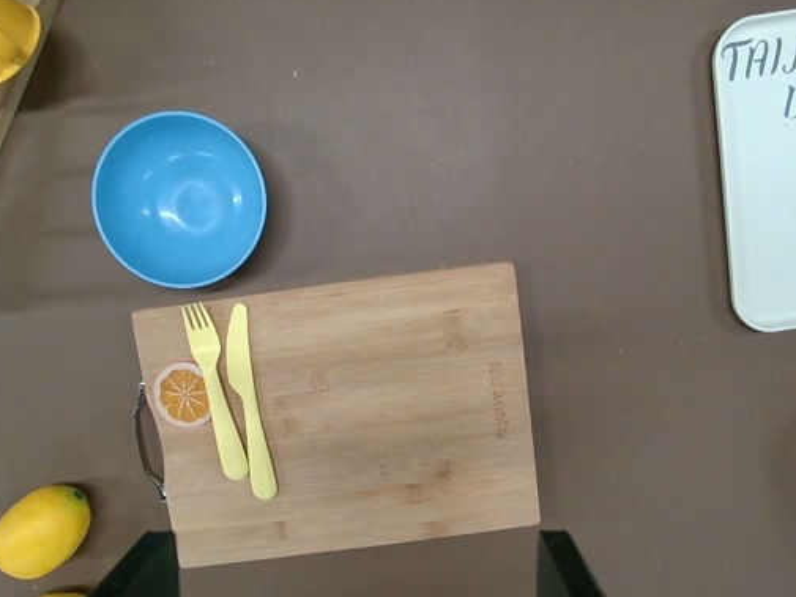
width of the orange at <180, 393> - 0.05 m.
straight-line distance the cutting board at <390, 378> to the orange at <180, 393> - 0.18 m.
